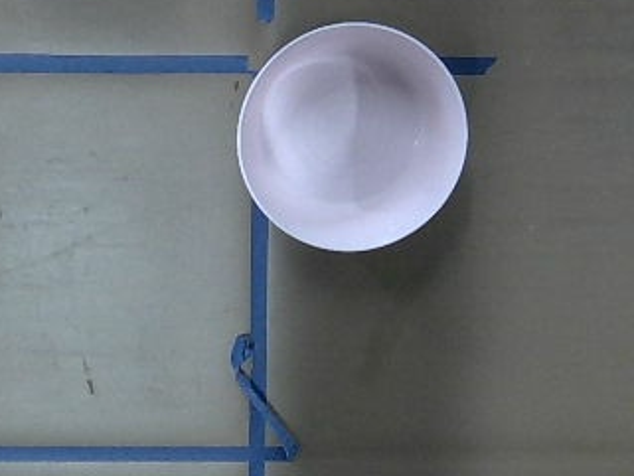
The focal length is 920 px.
Estimate the camera's range to the point at [451, 0].
=> ~19.9 inches
Distance from camera to the point at [520, 447]: does it exceed 30 inches? Write 1 for yes and 0 for no.
=> 0
What's the length of the vector from the point at [164, 97] to the point at [157, 16]?
=> ~1.7 inches
Looking at this photo, what's the depth of the point at [573, 309]?
=> ~22.0 inches
Tell me how far into the scene the point at [93, 30] sits, measured from the camera.
=> ~19.4 inches
